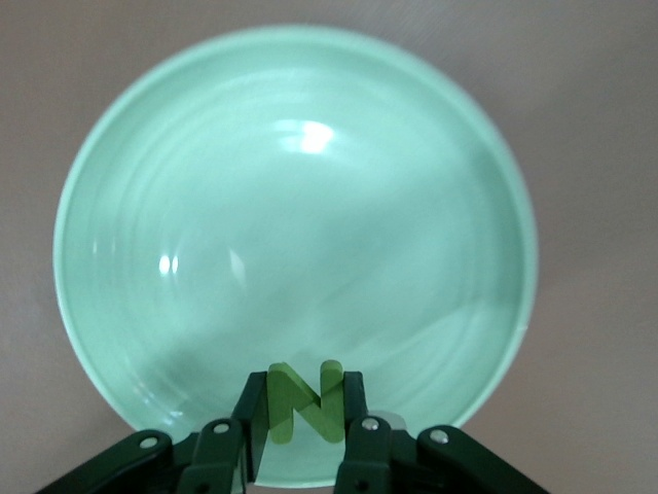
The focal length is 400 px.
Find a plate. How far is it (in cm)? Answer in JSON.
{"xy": [298, 227], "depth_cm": 18.2}
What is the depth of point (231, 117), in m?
0.17
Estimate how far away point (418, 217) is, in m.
0.18
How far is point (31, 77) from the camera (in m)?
0.17
